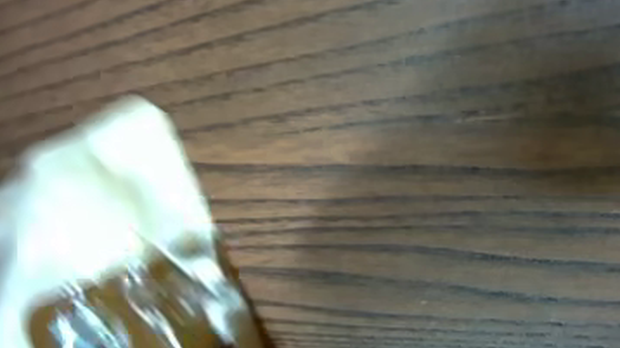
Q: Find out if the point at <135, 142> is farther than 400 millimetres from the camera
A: No.
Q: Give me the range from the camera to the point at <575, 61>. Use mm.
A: 124
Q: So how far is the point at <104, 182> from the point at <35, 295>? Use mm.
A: 45
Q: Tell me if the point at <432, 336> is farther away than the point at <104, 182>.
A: No.
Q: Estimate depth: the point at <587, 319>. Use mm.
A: 132
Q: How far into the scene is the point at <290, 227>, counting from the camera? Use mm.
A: 159
